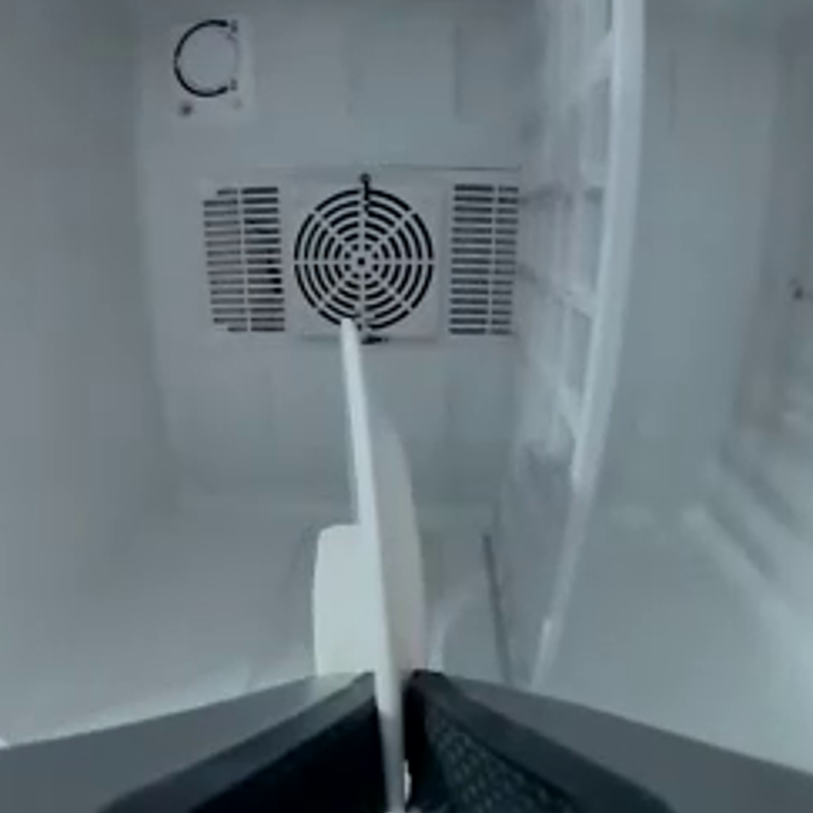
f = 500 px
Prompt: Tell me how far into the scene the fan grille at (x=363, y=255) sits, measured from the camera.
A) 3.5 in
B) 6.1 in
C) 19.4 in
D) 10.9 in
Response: D

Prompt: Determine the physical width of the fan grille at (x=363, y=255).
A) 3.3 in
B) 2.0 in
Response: A

